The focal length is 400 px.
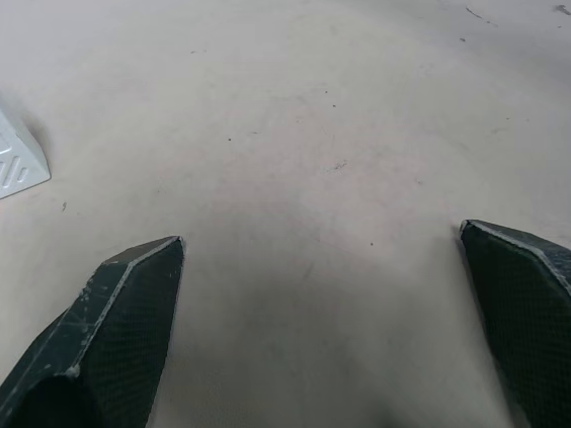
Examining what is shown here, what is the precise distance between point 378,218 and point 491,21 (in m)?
0.12

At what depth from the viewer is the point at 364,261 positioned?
0.333ft

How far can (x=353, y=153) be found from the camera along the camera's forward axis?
0.12 m

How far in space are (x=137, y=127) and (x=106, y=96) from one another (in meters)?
0.02

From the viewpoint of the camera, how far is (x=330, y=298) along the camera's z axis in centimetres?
9.6

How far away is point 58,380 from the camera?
0.181 ft

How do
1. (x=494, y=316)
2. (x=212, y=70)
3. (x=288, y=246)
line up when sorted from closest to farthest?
(x=494, y=316), (x=288, y=246), (x=212, y=70)

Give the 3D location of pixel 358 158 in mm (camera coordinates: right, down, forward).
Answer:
(22, -17, 123)

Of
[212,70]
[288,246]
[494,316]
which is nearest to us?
[494,316]

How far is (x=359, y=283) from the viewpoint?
9.8 centimetres

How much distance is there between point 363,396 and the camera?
0.266 feet

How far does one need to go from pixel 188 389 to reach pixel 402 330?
0.159ft

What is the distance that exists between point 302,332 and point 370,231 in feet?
0.11

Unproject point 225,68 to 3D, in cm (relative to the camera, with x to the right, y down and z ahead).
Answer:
(-2.3, -5.7, 15.6)

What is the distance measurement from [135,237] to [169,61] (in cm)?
8.5

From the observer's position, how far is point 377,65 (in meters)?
0.15

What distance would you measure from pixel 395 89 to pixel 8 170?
127 mm

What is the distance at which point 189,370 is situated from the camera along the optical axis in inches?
3.40

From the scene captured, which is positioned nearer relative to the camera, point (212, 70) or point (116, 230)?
point (116, 230)

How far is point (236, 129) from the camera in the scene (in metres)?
0.14

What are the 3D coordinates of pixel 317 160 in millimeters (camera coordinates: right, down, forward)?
(10, -16, 124)

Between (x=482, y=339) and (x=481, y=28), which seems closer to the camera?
(x=482, y=339)

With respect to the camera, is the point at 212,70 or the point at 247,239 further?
the point at 212,70
